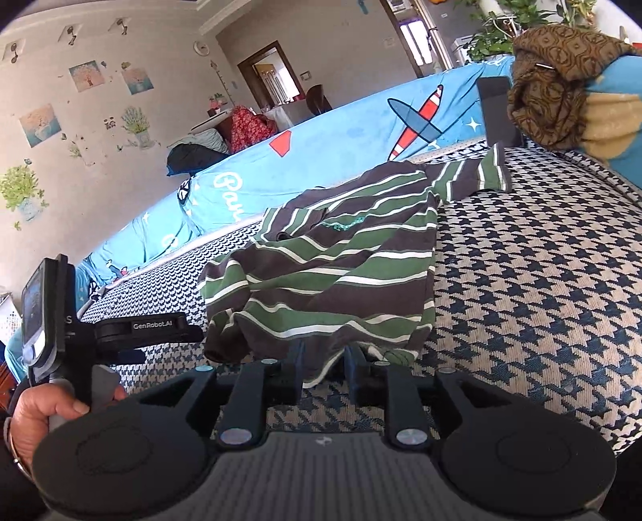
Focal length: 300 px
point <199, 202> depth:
765 mm
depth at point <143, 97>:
2069 mm
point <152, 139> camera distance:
2187 mm
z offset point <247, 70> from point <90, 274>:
2746 mm
